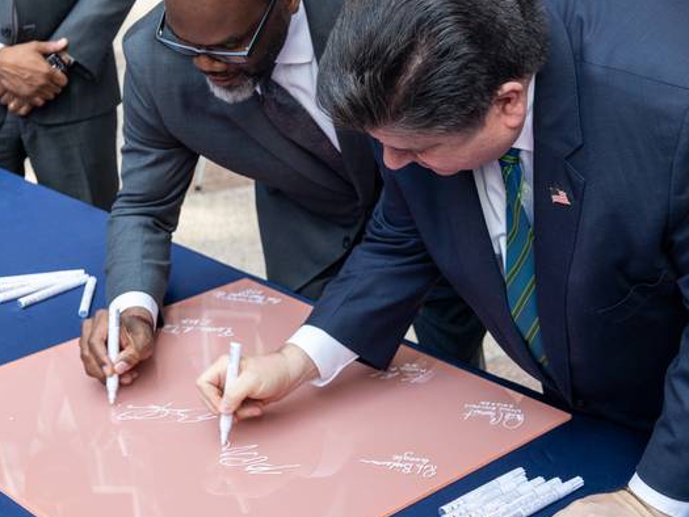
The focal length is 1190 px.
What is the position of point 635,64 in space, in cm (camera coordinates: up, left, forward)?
(22, -33, 135)

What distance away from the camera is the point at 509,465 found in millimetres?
1571

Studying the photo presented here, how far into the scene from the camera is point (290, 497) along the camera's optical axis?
151cm

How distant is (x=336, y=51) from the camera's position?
1.31 meters

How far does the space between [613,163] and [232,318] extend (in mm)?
869

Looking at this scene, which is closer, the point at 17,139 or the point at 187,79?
the point at 187,79

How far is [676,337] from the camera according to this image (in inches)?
60.9

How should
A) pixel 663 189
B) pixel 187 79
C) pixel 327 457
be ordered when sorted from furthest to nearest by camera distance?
1. pixel 187 79
2. pixel 327 457
3. pixel 663 189

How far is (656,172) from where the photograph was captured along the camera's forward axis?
1.33 meters

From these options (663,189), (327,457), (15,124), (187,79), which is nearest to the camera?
(663,189)

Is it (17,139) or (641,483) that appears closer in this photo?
(641,483)

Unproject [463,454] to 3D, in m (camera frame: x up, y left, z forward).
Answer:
(-0.26, -0.16, 1.60)

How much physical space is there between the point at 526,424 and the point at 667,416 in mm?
306

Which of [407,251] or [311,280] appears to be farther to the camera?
[311,280]

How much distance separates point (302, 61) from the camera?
209cm

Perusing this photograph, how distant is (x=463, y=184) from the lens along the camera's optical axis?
5.19ft

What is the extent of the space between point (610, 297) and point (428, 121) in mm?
362

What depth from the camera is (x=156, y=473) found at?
5.19ft

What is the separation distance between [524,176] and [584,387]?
32 centimetres

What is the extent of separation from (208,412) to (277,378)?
12 cm

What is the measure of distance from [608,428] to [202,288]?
33.2 inches

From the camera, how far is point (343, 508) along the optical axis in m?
1.48

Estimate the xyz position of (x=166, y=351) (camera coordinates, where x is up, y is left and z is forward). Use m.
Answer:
(-0.15, 0.29, 1.95)
